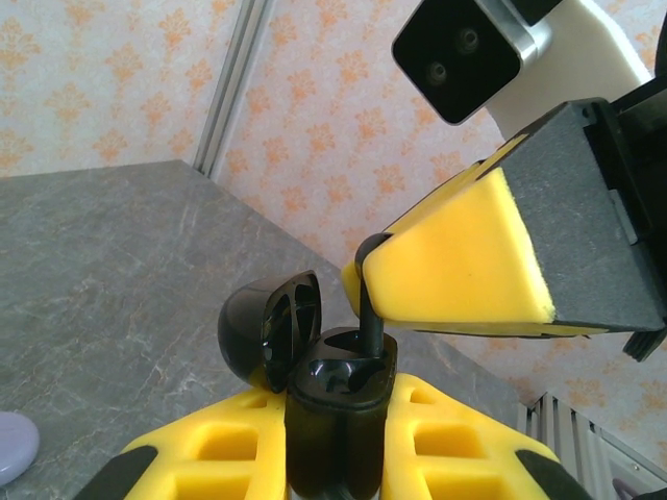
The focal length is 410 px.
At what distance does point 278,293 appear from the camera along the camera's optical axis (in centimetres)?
8.7

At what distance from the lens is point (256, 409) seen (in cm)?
8.0

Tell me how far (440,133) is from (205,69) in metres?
0.407

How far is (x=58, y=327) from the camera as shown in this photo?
1.214 feet

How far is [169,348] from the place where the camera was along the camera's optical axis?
0.404 meters

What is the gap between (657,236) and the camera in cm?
10.9

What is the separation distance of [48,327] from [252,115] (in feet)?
1.688

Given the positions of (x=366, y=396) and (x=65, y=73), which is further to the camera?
(x=65, y=73)

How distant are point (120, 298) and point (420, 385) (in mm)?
417

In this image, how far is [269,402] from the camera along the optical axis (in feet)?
0.270

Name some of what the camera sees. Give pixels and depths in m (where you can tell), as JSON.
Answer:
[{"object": "black charging case", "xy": [336, 438], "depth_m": 0.078}, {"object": "lilac puck", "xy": [10, 450]}]

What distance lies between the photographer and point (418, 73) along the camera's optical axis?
15.7 centimetres

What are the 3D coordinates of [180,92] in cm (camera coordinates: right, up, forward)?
(-24.6, 26.5, 68.0)

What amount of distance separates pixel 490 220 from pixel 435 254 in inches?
0.53

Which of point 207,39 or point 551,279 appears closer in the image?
point 551,279

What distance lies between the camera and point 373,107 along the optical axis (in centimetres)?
65.1

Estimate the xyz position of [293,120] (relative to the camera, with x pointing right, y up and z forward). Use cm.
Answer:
(-6.2, 22.9, 71.9)
